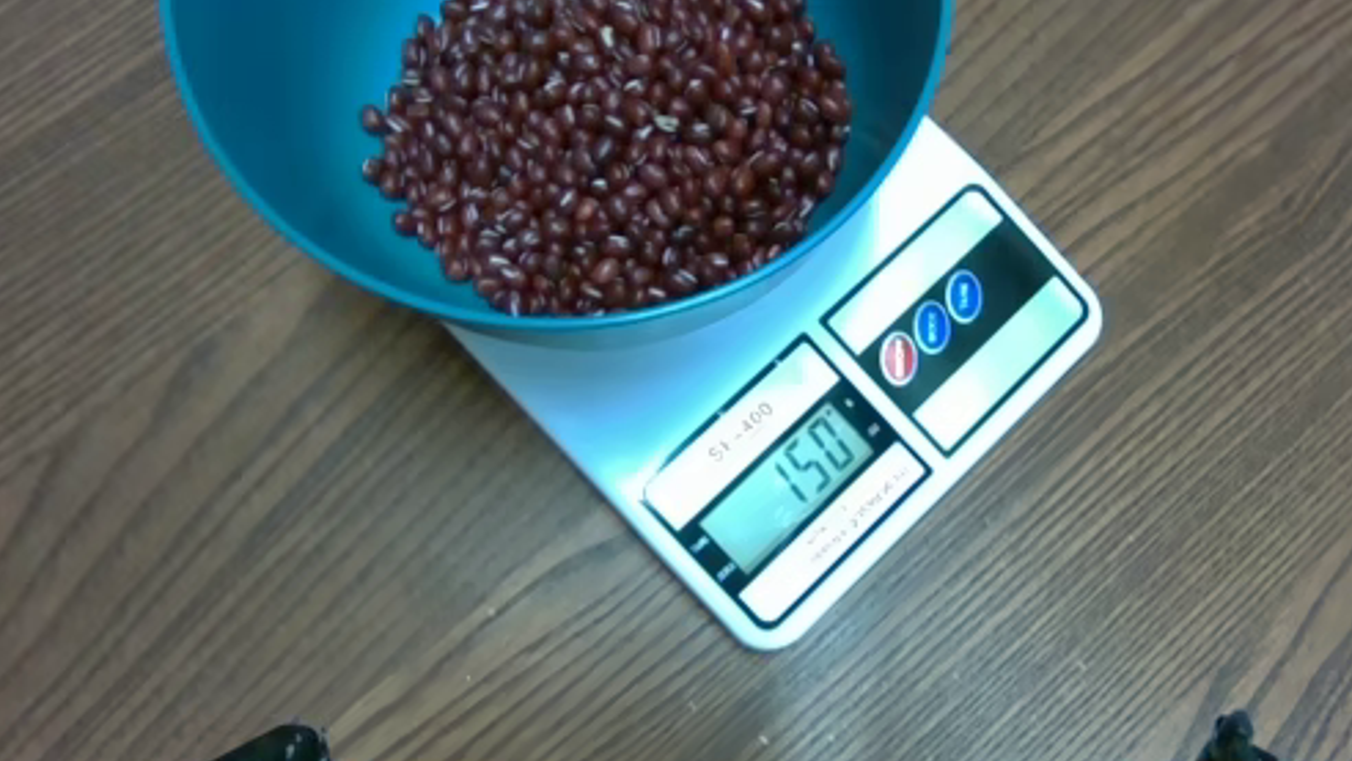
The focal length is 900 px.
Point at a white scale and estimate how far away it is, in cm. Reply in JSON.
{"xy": [773, 435], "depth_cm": 25.9}
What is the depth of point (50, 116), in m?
0.285
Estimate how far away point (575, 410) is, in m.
0.254
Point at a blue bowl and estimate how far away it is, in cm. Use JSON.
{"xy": [284, 34], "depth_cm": 21.4}
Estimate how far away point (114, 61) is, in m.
0.290
